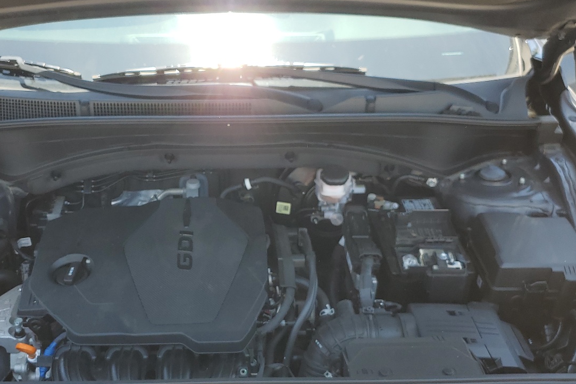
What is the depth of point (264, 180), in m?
1.341
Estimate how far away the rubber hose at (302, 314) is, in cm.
115.0
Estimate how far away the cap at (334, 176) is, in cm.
137.5
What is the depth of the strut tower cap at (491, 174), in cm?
138.0
